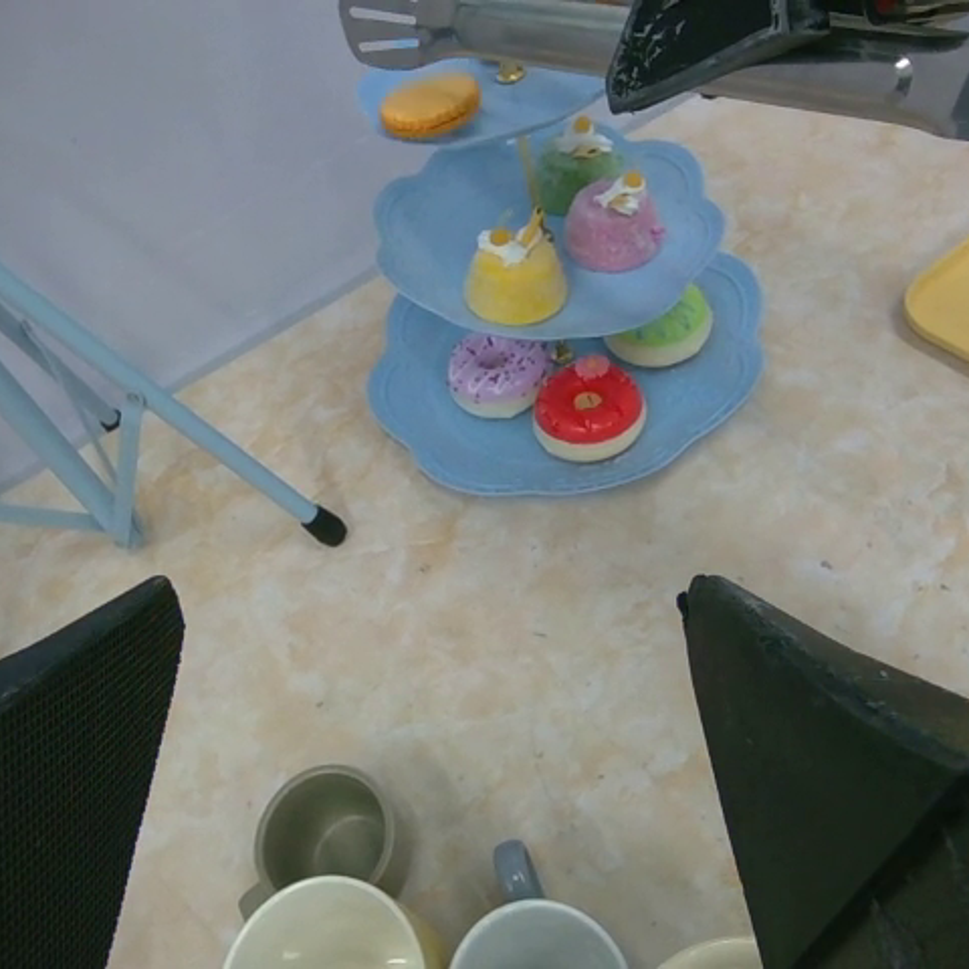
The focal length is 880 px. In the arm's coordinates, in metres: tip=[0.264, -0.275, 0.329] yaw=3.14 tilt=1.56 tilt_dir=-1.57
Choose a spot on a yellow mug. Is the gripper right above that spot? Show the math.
Yellow mug: pixel (332, 923)
Going straight down, the gripper lands at: (579, 915)
Error right in the image ≈ -0.094 m
Error up in the image ≈ 0.002 m
Image right, in the arm's axes = (cos(yaw), sin(yaw)) = (cos(3.14), sin(3.14)) = (-1.000, 0.002)
Image up, in the arm's axes = (-sin(yaw), cos(yaw)) = (-0.002, -1.000)
Move = error right × image right + error up × image up = -0.094 × (-1.000, 0.002) + 0.002 × (-0.002, -1.000) = (0.094, -0.002) m
New position = tip + move = (0.264, -0.275) + (0.094, -0.002) = (0.358, -0.277) m
Distance to move = √(0.094² + (-0.002)²) = 0.094 m
Lined up (within 0.02 m)? 0.094 ≥ 0.02, so no
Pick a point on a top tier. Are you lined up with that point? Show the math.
Top tier: pixel (533, 101)
Going straight down, the gripper lands at: (579, 915)
Error right in the image ≈ 0.028 m (as if seen from straight overhead; perspective puts the point's pixel left of the landing spot)
Error up in the image ≈ 0.323 m
Image right, in the arm's axes = (cos(yaw), sin(yaw)) = (cos(3.14), sin(3.14)) = (-1.000, 0.002)
Image up, in the arm's axes = (-sin(yaw), cos(yaw)) = (-0.002, -1.000)
Move = error right × image right + error up × image up = 0.028 × (-1.000, 0.002) + 0.323 × (-0.002, -1.000) = (-0.029, -0.323) m
New position = tip + move = (0.264, -0.275) + (-0.029, -0.323) = (0.235, -0.598) m
Distance to move = √((-0.029)² + (-0.323)²) = 0.324 m
Lined up (within 0.02 m)? 0.324 ≥ 0.02, so no
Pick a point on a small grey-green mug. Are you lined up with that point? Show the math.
Small grey-green mug: pixel (332, 832)
Going straight down, the gripper lands at: (579, 915)
Error right in the image ≈ -0.125 m
Error up in the image ≈ 0.062 m
Image right, in the arm's axes = (cos(yaw), sin(yaw)) = (cos(3.14), sin(3.14)) = (-1.000, 0.002)
Image up, in the arm's axes = (-sin(yaw), cos(yaw)) = (-0.002, -1.000)
Move = error right × image right + error up × image up = -0.125 × (-1.000, 0.002) + 0.062 × (-0.002, -1.000) = (0.125, -0.062) m
New position = tip + move = (0.264, -0.275) + (0.125, -0.062) = (0.389, -0.337) m
Distance to move = √(0.125² + (-0.062)²) = 0.140 m
Lined up (within 0.02 m)? 0.140 ≥ 0.02, so no
